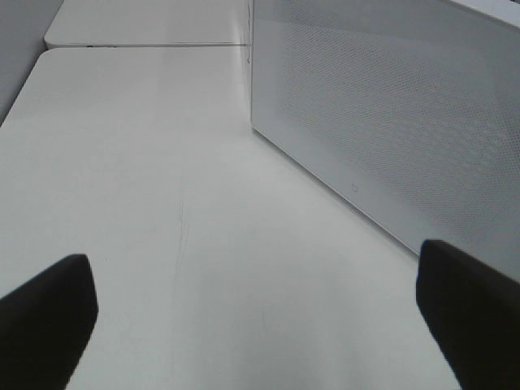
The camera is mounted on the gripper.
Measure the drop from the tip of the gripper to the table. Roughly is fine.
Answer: 263 millimeters.
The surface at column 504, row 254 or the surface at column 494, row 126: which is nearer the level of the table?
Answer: The surface at column 504, row 254.
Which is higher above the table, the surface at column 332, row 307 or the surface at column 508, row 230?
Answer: The surface at column 508, row 230.
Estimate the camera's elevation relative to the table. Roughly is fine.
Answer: 374 millimeters.
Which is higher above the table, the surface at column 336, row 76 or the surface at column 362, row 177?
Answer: The surface at column 336, row 76.
